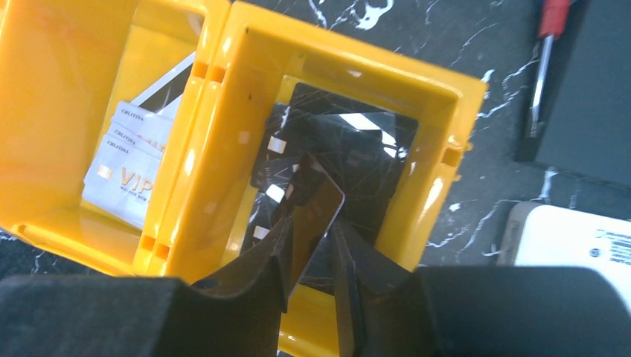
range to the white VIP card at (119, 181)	237 mm
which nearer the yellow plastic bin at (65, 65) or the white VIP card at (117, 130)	the yellow plastic bin
